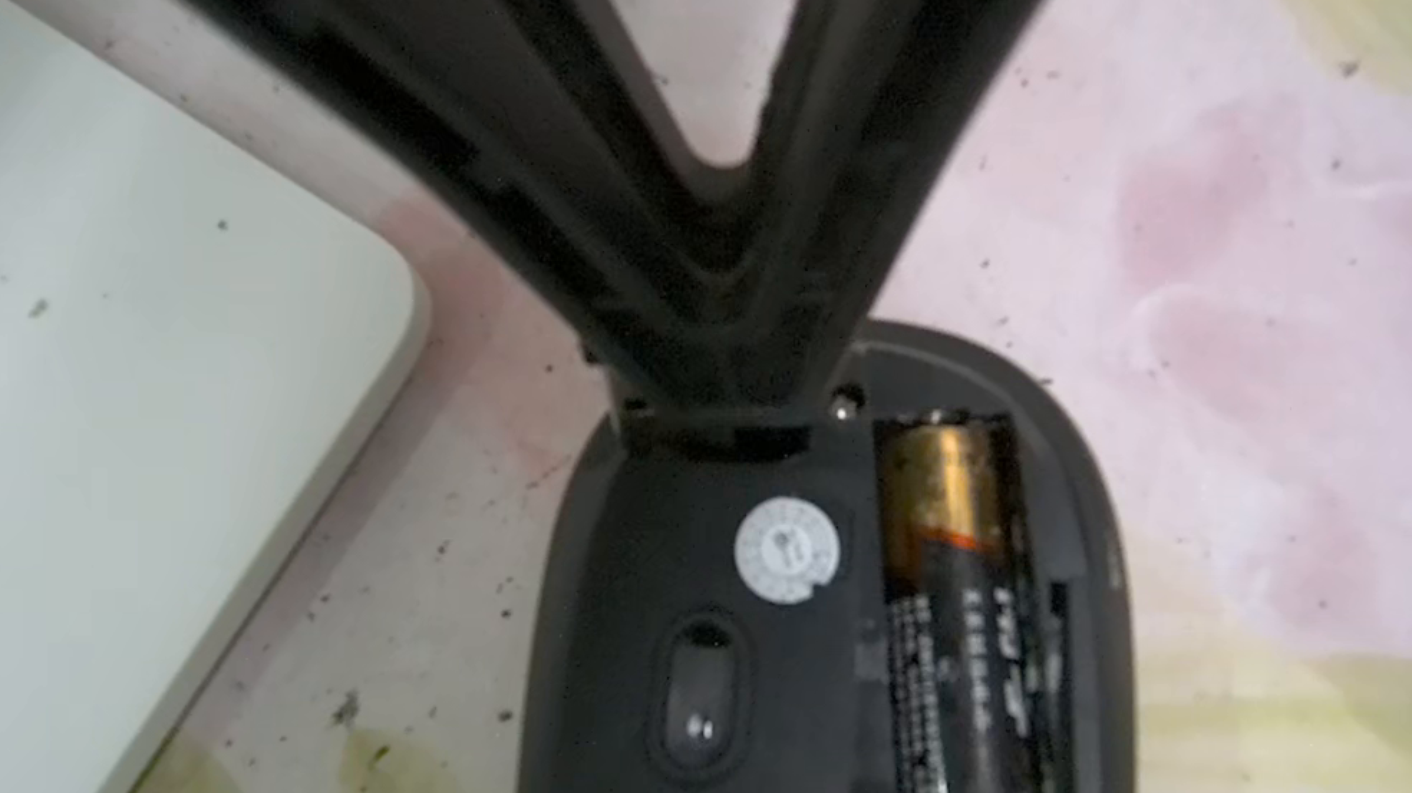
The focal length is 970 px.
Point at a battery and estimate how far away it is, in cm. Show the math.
Location: (956, 648)
Edges: (887, 636), (1029, 625)
Size in pixels = √((1029 − 887)² + (636 − 625)²) = 142 px
Physical size ≈ 1.4 cm
Depth = focal length × physical size / size in pixels = 970 × 1.4 / 142 = 9.6 cm
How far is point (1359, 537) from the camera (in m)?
0.119
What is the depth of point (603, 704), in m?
0.089
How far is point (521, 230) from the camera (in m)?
0.068
